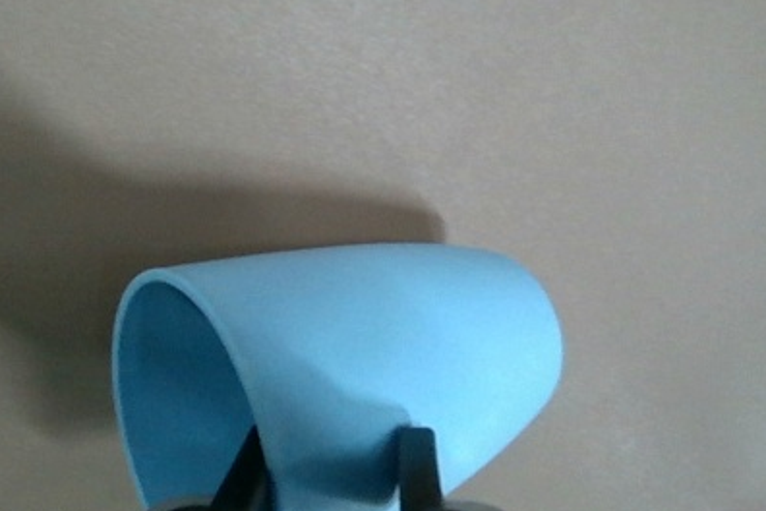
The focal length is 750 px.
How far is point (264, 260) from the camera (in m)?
0.163
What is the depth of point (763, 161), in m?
0.288
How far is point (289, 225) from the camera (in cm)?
20.3
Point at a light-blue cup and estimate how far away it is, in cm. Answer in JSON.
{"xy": [329, 349], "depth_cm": 14.5}
